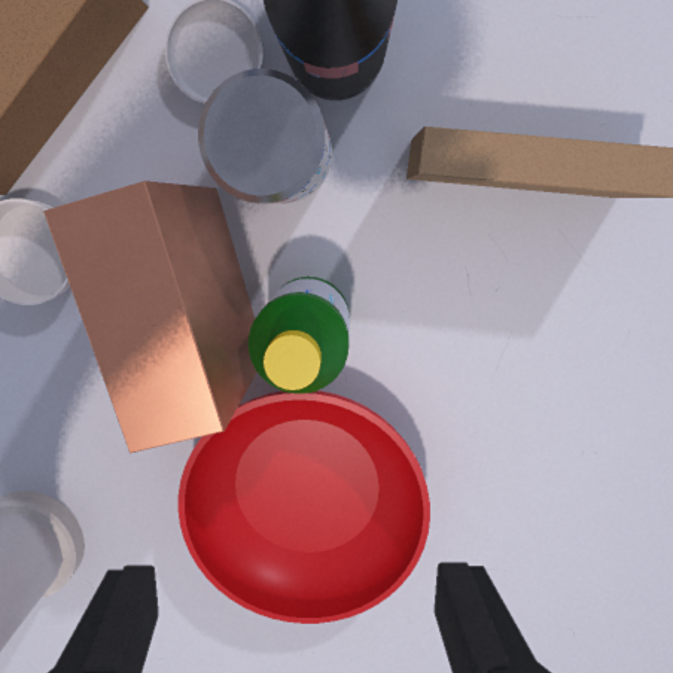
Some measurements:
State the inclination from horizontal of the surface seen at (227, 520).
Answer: 37°.
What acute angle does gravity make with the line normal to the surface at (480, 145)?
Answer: 0°.
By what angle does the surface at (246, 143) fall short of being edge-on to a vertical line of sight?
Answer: 90°.
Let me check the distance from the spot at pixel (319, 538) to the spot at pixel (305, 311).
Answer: 22.5 cm.
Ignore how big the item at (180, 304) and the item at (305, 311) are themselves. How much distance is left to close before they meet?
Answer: 0.9 cm.
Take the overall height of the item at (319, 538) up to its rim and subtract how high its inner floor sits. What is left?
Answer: 4.2 cm.
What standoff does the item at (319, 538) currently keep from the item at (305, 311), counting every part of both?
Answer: 1.4 cm.
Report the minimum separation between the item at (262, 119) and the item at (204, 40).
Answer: 1.3 cm.
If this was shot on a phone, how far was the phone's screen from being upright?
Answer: 78°.
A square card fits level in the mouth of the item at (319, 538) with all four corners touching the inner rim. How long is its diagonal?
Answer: 17.3 cm.
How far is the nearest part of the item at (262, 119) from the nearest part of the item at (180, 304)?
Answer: 2.1 cm.
